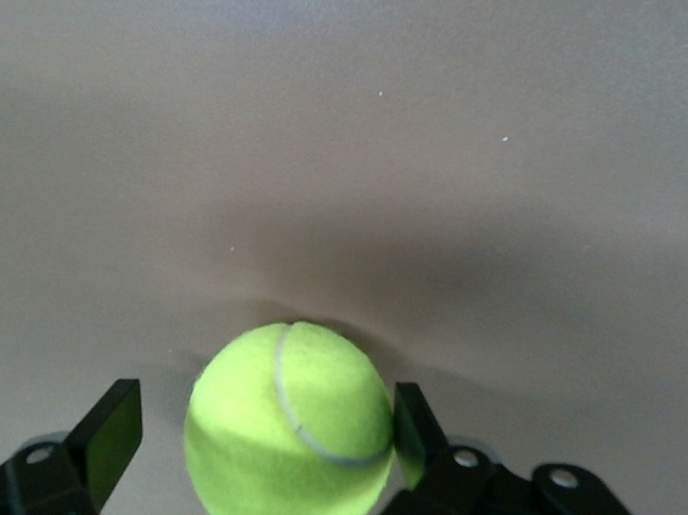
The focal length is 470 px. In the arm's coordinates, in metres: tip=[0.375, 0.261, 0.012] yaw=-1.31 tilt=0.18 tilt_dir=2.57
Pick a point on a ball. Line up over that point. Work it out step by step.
Ball: pixel (291, 418)
Going straight down, the gripper lands at: (271, 396)
Offset right in the image ≈ 0.013 m
Offset up in the image ≈ 0.017 m (measured in the arm's xy plane; from this camera angle, the point appears below the landing spot)
Image right, in the arm's axes = (cos(yaw), sin(yaw)) = (cos(-1.31), sin(-1.31)) = (0.258, -0.966)
Image up, in the arm's axes = (-sin(yaw), cos(yaw)) = (0.966, 0.258)
Move = offset right × image right + offset up × image up = 0.013 × (0.258, -0.966) + 0.017 × (0.966, 0.258) = (0.020, -0.008) m
Goal = tip + move = (0.375, 0.261) + (0.020, -0.008) = (0.395, 0.253) m
Length of the move = √(0.020² + (-0.008)²) = 0.022 m
Lined up before moving (within 0.02 m)? 0.022 ≥ 0.02, so no
